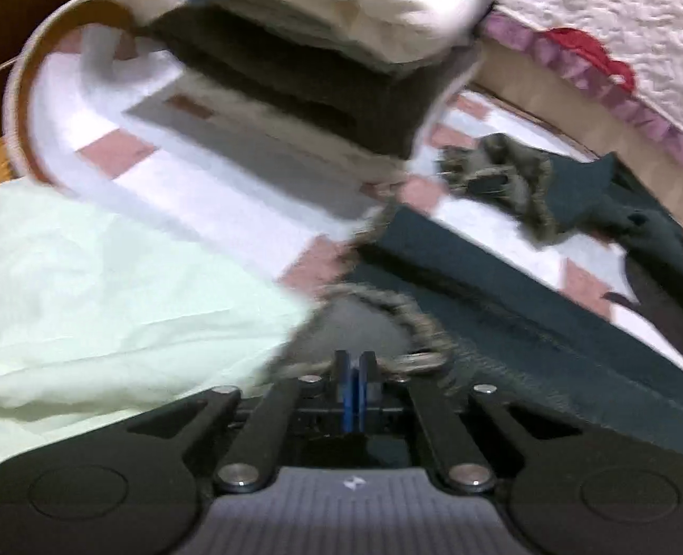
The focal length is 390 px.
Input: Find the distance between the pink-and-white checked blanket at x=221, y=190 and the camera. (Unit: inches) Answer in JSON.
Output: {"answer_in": 11.4}
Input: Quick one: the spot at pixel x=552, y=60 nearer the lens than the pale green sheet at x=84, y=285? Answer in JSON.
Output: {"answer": false}
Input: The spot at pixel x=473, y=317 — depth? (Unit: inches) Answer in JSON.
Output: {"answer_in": 10.1}
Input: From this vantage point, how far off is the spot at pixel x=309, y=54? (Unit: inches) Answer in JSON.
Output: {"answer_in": 10.0}
